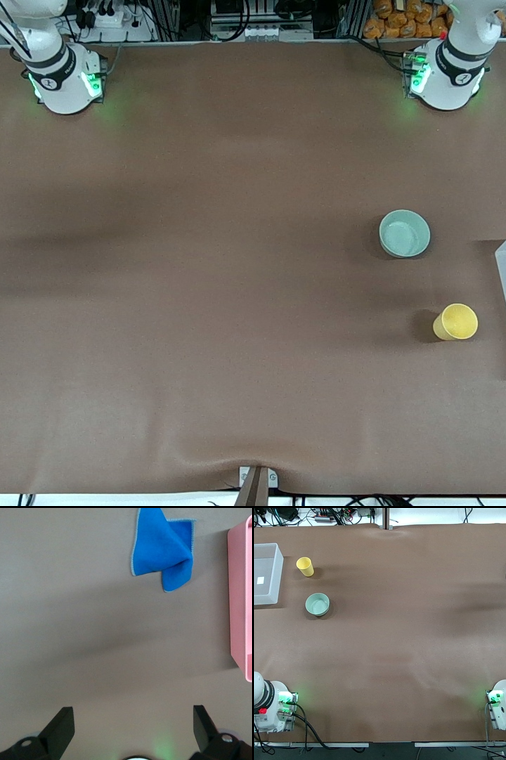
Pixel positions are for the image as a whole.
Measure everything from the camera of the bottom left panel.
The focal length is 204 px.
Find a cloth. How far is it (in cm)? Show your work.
Pixel: (162, 552)
Opposite edges: (133, 545), (192, 554)
Size in the image = √((192 - 133)² + (554 - 545)²) = 60 px
Physical size ≈ 12.7 cm
Distance from the camera = focal length × physical size / size in the image = 204 × 12.7 / 60 = 43.2 cm
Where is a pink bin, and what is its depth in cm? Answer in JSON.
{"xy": [238, 613], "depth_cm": 42.2}
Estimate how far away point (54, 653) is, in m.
0.511
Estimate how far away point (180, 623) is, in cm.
49.1
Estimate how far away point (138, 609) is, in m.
0.476
